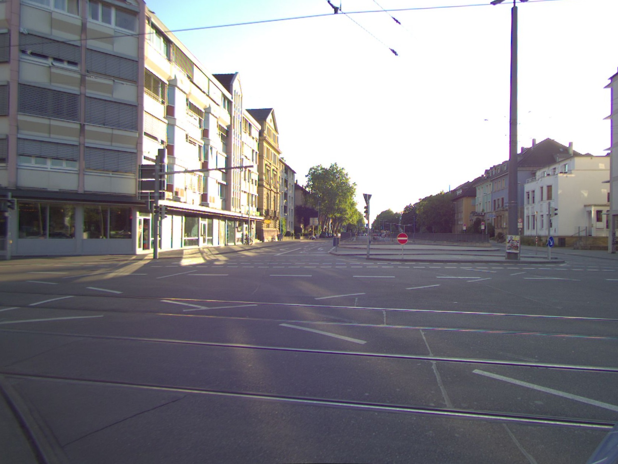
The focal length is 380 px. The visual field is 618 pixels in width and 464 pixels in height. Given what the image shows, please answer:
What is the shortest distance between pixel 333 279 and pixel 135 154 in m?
19.8

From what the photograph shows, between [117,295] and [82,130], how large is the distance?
19.7 m

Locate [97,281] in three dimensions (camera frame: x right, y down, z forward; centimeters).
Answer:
(-609, 138, 1136)

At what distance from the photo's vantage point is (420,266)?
1623 cm

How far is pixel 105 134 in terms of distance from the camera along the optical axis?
82.0ft

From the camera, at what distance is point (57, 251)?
24394 mm

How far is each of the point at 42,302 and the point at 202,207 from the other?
27133 mm

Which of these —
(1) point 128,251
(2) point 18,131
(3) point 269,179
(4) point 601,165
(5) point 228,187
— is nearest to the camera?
(2) point 18,131

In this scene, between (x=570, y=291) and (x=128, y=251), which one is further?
(x=128, y=251)

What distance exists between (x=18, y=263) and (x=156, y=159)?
8.96 m

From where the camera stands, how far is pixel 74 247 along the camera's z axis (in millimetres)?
24877

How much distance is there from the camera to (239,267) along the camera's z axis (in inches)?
640

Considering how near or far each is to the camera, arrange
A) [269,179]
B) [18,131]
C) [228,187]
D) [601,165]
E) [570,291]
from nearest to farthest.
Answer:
[570,291]
[18,131]
[228,187]
[601,165]
[269,179]

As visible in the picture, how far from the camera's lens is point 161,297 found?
8.74 meters

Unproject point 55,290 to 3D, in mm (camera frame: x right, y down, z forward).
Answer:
(-6174, 1382, 9662)

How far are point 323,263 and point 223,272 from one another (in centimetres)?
597

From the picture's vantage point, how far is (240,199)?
153 feet

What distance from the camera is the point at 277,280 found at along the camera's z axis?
1164cm

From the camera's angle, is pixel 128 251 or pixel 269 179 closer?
pixel 128 251

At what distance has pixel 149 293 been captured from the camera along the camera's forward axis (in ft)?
30.5

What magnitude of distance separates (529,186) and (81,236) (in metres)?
58.3

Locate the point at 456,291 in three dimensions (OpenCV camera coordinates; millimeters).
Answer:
(3816, 1479, 9737)

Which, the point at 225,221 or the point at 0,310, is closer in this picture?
the point at 0,310
